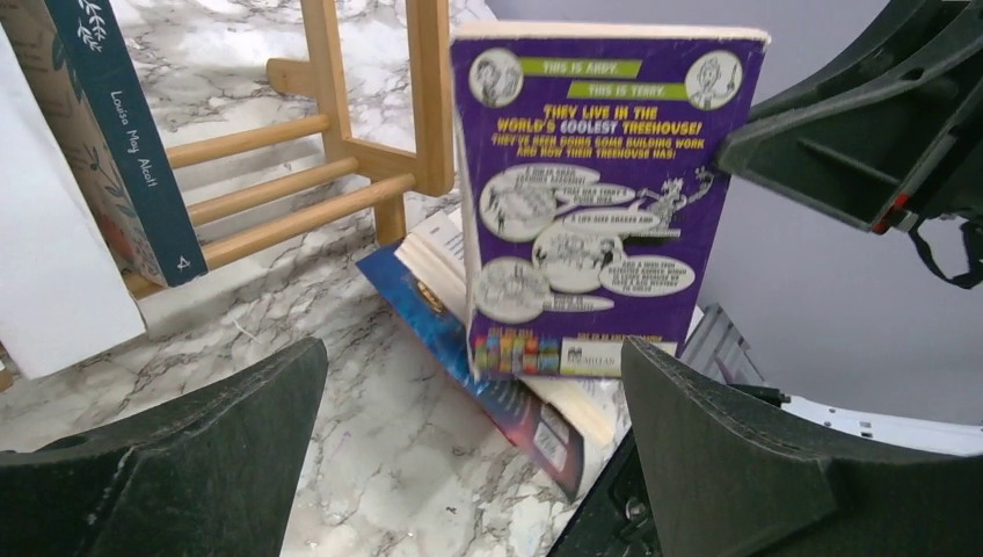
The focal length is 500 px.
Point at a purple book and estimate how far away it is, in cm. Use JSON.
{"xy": [602, 107], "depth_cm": 21.7}
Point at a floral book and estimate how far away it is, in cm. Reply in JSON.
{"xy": [63, 31], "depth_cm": 18.7}
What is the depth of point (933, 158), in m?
0.22
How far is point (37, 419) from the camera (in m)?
0.29
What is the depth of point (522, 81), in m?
0.21
